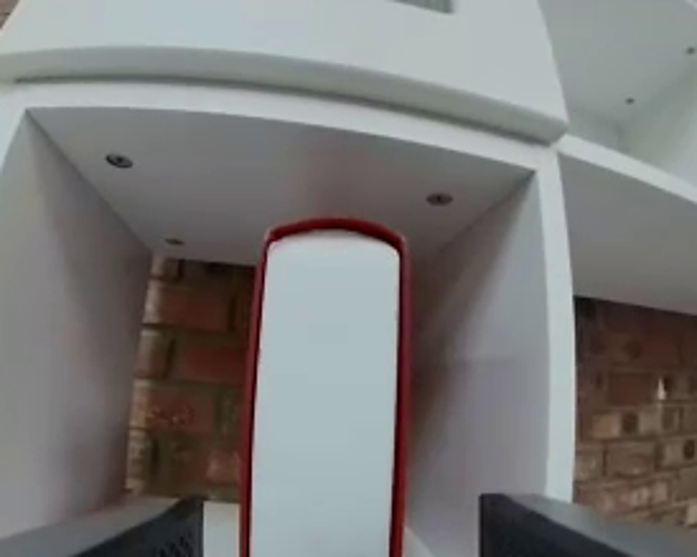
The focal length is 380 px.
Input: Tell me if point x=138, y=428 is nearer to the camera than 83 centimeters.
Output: Yes.
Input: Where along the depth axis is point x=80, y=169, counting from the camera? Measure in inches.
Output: ~7.9 inches.
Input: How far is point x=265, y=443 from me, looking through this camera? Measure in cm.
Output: ~12.1 centimeters.
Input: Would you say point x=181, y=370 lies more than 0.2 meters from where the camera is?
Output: Yes.
